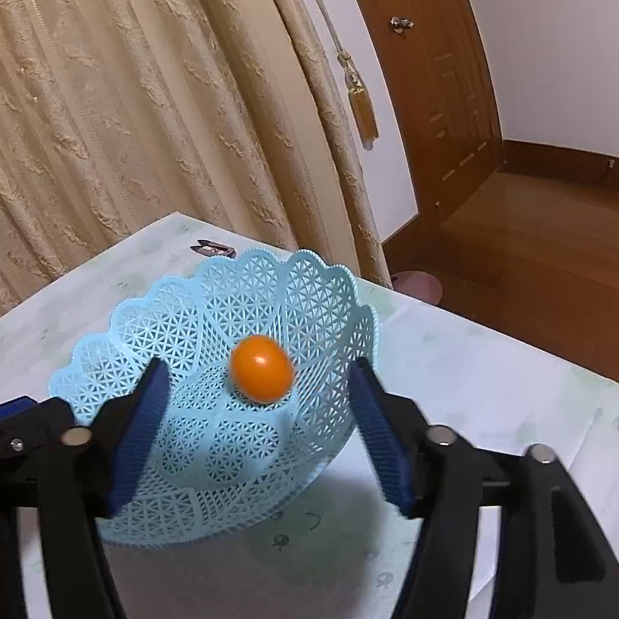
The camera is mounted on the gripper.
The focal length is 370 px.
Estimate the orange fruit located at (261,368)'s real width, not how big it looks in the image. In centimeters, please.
3.7 centimeters.
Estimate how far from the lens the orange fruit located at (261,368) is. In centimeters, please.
19.9 centimeters.
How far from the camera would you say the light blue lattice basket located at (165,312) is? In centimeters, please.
28.1 centimeters.
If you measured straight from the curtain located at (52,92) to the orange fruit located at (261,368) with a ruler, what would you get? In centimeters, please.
69.5 centimeters.
